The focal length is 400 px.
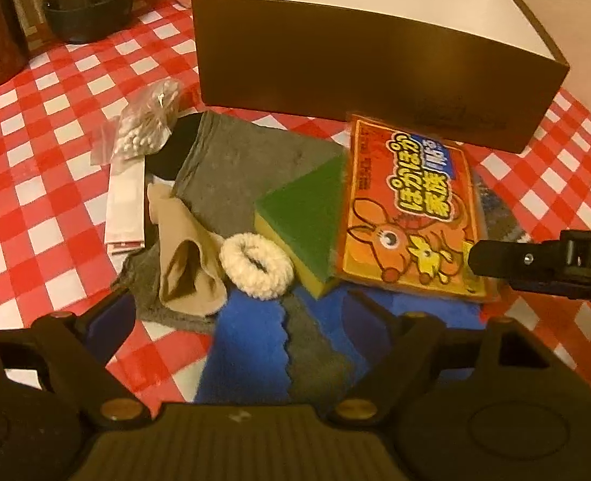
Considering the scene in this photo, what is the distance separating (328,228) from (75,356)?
190 millimetres

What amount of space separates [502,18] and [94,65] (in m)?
0.499

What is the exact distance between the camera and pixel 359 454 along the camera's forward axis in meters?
0.054

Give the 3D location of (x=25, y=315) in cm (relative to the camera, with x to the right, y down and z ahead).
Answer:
(-18.8, 5.9, 23.5)

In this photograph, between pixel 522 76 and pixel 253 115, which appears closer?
pixel 522 76

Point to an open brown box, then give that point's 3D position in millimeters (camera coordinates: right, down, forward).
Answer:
[365,70], at (62, -139, 311)

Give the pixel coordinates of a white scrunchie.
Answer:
(257, 264)

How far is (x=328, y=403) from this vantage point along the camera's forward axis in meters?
0.223

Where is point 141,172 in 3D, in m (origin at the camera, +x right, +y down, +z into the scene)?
(-0.122, -0.053, 0.297)

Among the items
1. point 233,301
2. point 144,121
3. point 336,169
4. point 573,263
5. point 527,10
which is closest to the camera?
point 573,263

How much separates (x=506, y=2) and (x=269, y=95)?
0.323m

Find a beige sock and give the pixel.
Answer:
(187, 264)

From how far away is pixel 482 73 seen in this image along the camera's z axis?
0.294m

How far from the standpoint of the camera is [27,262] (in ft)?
0.842

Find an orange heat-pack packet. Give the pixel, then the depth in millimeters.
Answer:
(410, 221), 251 millimeters

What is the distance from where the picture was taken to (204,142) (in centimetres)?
31.4

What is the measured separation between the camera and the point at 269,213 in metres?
0.250

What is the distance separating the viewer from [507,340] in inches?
3.44

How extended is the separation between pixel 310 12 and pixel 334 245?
177 mm

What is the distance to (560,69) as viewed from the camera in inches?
10.73

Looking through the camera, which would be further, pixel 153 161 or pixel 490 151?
pixel 490 151
